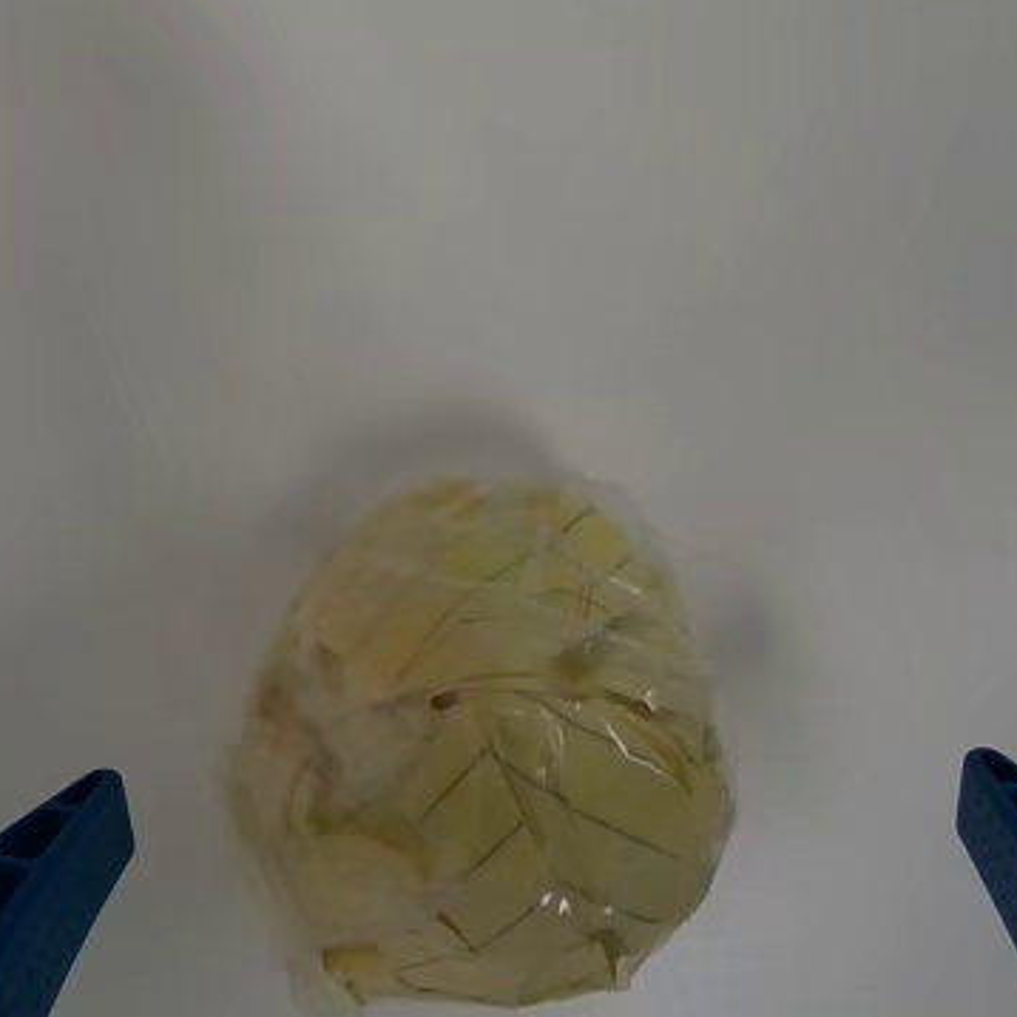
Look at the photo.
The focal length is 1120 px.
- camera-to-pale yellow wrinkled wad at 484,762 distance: 116mm.
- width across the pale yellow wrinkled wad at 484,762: 60mm.
